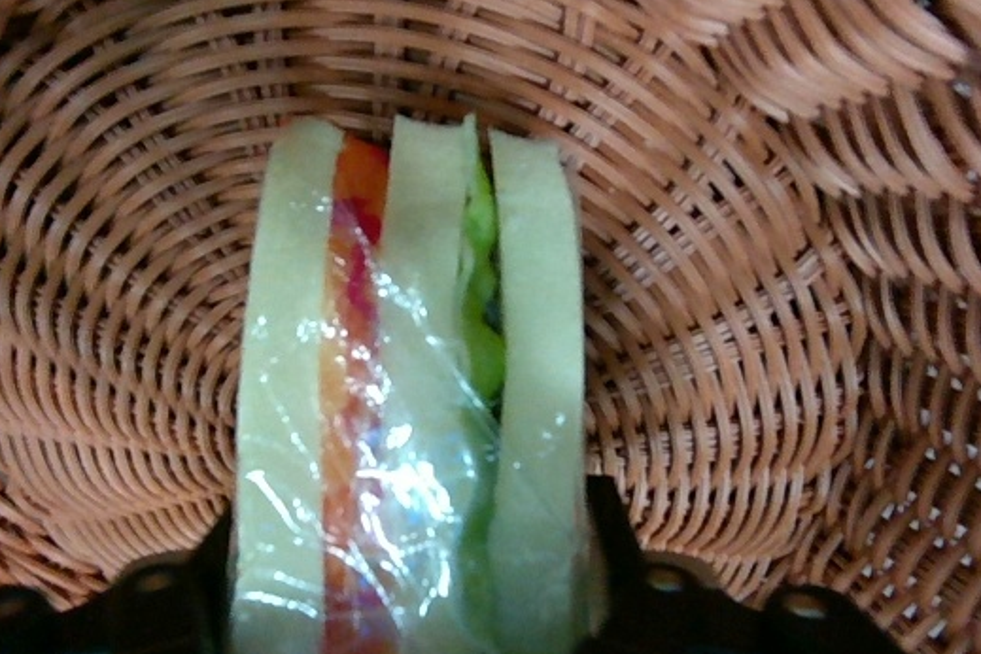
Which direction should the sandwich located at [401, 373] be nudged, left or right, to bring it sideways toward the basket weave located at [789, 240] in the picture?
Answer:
Right.
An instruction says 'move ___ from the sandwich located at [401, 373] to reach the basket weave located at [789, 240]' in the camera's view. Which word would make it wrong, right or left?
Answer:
Left.
